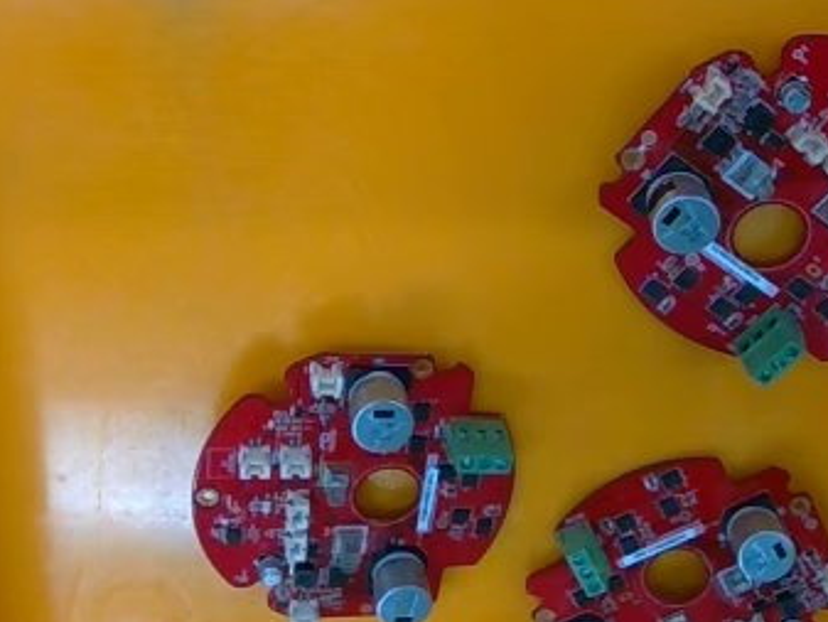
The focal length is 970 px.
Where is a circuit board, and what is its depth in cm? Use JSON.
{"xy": [300, 502], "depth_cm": 27.1}
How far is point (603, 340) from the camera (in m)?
0.27
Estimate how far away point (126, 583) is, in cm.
29.7
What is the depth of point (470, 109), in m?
0.24
